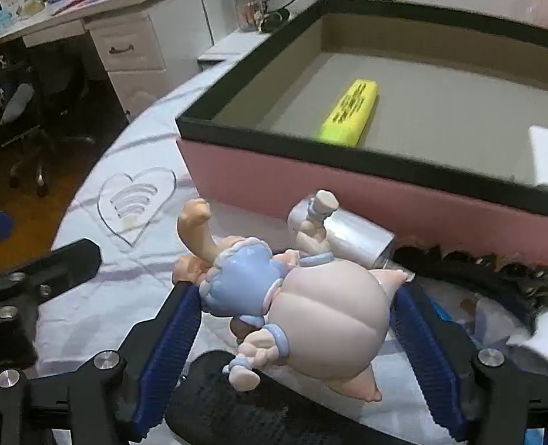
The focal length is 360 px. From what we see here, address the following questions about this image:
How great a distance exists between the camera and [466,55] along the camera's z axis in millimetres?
282

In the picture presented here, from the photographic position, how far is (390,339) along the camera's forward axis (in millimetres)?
152

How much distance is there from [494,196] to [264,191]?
0.118 metres

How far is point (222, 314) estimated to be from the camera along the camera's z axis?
12.0cm

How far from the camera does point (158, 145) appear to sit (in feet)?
0.909

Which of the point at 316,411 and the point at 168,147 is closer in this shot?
the point at 316,411

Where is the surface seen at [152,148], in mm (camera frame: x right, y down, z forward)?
(-99, -58, 277)

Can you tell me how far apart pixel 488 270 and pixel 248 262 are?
0.308 ft

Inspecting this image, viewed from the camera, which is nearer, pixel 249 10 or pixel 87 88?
pixel 249 10

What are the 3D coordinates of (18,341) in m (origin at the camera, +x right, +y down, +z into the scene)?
(-0.078, 0.037, 0.086)

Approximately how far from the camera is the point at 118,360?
0.242 feet

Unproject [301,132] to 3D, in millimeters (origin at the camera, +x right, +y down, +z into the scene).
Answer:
(20, -65, 257)

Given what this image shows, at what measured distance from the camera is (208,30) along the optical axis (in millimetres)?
1102

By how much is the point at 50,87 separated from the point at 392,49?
5.178 feet

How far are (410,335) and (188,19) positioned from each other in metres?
1.171

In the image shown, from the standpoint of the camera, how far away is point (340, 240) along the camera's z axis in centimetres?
15.2

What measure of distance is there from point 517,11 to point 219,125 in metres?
1.111

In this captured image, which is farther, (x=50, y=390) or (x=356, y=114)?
(x=356, y=114)

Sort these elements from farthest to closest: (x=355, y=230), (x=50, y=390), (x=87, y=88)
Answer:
(x=87, y=88), (x=355, y=230), (x=50, y=390)

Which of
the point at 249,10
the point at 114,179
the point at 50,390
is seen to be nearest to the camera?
the point at 50,390

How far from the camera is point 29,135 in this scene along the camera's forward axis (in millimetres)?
1450

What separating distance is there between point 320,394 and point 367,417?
2.2 centimetres

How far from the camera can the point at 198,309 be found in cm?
11.6
